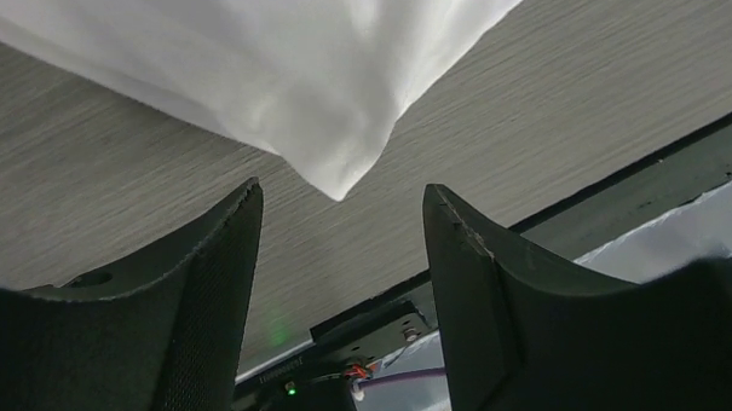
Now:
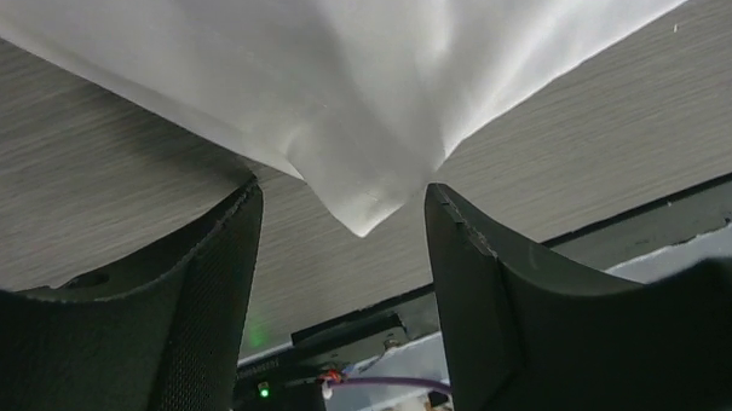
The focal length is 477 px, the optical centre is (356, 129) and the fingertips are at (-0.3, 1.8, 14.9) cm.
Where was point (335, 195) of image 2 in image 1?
[307, 162]
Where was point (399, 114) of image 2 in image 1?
[349, 78]
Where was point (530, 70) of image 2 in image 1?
[460, 25]
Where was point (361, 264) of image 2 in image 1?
[360, 245]
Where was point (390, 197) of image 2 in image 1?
[357, 159]
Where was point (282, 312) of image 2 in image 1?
[294, 304]
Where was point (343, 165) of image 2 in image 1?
[310, 135]
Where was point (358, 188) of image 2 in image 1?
[326, 152]
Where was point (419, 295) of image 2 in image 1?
[427, 279]
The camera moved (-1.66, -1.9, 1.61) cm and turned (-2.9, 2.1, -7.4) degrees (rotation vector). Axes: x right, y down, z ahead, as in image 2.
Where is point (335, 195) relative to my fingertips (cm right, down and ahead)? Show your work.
In image 1: (307, 162)
Lens distortion: small
Without the rotation = (307, 162) rotated by (2.9, -2.1, 7.4) degrees = (287, 130)
Disparity in y = 130 - 195 = -65 px
Pixels from centre = 130 - 129 = 1 px
Depth = (focal length * move down - pixels from centre * move ahead) / disparity = (477 * (-1.9) - 1 * 1.61) / (-65) = (-906.3 - 1.61) / (-65) = -907.91 / (-65) = 14.0 cm
Right of the camera = (x - centre x) * depth / focal length = (335 - 356) * 14.0 / 477 = -0.6 cm
Down from the camera = (y - centre y) * depth / focal length = (195 - 129) * 14.0 / 477 = 1.9 cm
Offset = (right, down, depth) - fingertips = (-0.6, 1.9, 14.0) - (-0.3, 1.8, 14.9) = (-0.3, 0.1, -0.9) cm
Between the fingers? yes
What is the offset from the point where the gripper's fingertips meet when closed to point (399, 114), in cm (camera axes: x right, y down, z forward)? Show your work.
In image 1: (349, 78)
Lens distortion: small
Without the rotation = (349, 78) rotated by (2.9, -2.1, 7.4) degrees = (340, 52)
Disparity in y = 52 - 114 = -62 px
Pixels from centre = 52 - 129 = -77 px
Depth = (focal length * move down - pixels from centre * move ahead) / disparity = (477 * (-1.9) - (-77) * 1.61) / (-62) = (-906.3 - (-123.97)) / (-62) = -782.33 / (-62) = 12.6 cm
Right of the camera = (x - centre x) * depth / focal length = (399 - 356) * 12.6 / 477 = 1.1 cm
Down from the camera = (y - centre y) * depth / focal length = (114 - 129) * 12.6 / 477 = -0.4 cm
Offset = (right, down, depth) - fingertips = (1.1, -0.4, 12.6) - (-0.3, 1.8, 14.9) = (1.4, -2.2, -2.3) cm
Between the fingers? no
